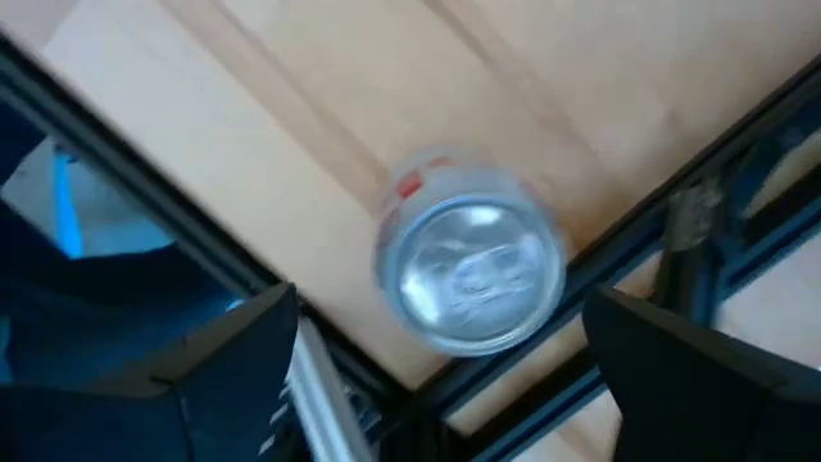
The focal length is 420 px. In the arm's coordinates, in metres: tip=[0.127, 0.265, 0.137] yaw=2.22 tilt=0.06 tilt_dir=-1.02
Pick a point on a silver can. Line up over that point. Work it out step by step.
Silver can: at (468, 267)
Spot straight below the gripper: (447, 264)
Offset right in the image ≈ 0.007 m
Offset up in the image ≈ -0.001 m
Image right, in the arm's axes = (cos(yaw), sin(yaw)) = (cos(2.22), sin(2.22)) = (-0.605, 0.797)
Image up, in the arm's axes = (-sin(yaw), cos(yaw)) = (-0.797, -0.605)
Move = offset right * image right + offset up * image up = 0.007 * (-0.605, 0.797) + (-0.001) * (-0.797, -0.605) = (-0.003, 0.006) m
Target = tip + move = (0.127, 0.265) + (-0.003, 0.006) = (0.124, 0.271) m
Length of the move = sqrt((-0.003)^2 + 0.006^2) = 0.007 m
Lined up to begin with (within 0.02 m)? 0.007 < 0.02, so yes
